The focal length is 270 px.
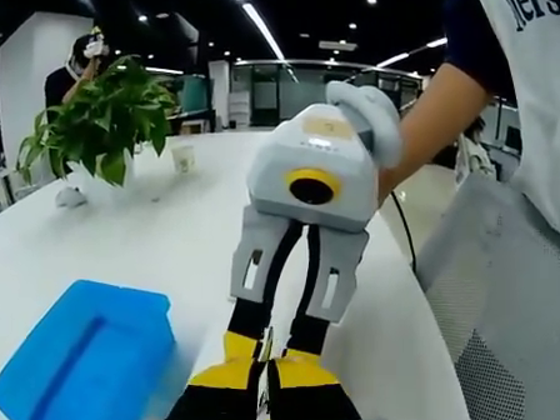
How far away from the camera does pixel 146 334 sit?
0.703ft

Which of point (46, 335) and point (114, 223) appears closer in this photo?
point (46, 335)

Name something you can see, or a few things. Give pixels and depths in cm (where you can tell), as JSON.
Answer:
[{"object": "tweezers", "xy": [263, 379]}, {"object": "container", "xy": [88, 370], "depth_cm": 16.1}]

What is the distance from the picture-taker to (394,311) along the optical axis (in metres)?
0.257

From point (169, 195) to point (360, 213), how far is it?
53.2 cm

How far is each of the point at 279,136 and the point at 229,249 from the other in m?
0.274

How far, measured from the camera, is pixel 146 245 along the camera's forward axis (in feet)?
1.231

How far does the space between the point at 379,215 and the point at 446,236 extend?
7.67 inches

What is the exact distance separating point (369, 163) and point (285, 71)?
6.467m

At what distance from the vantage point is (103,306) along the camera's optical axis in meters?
0.215

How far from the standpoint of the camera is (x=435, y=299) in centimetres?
28.4

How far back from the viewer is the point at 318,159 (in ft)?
0.393

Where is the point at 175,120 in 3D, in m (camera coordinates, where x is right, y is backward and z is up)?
(-0.684, -1.607, 0.617)

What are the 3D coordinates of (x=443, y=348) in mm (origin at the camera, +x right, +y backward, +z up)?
(170, -203, -132)

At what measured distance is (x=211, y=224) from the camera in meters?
0.446

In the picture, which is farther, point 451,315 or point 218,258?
point 218,258

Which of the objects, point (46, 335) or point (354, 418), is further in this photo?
point (46, 335)

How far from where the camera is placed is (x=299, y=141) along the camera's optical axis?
12.1 centimetres
